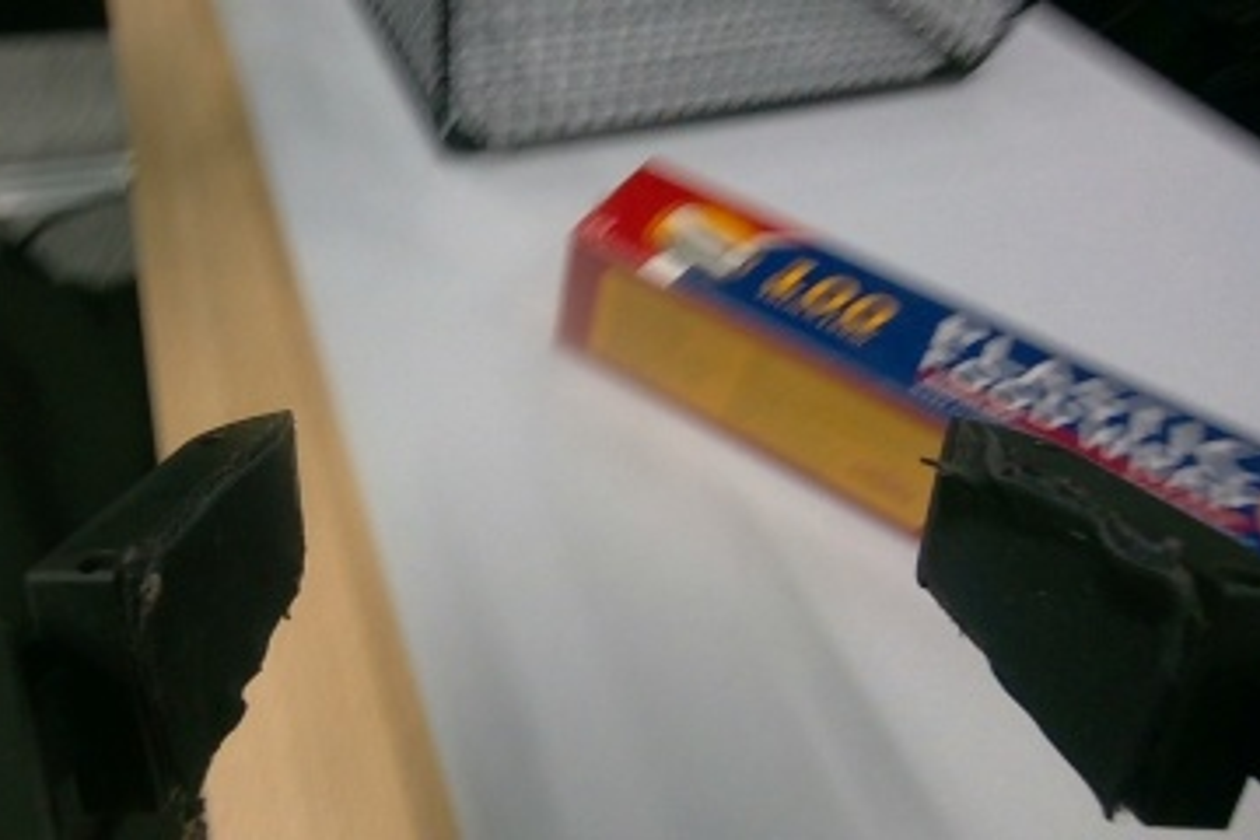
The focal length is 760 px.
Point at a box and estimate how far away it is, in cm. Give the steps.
Pixel: (831, 362)
Opposite edges: (870, 508), (963, 308)
Size in pixels = √((963 - 870)² + (508 - 308)²) = 221 px
Actual size ≈ 6.8 cm
Distance = focal length × actual size / size in pixels = 760 × 6.8 / 221 = 23.4 cm
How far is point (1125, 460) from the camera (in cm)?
20.2
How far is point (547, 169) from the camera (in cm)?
34.7
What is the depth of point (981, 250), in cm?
33.7
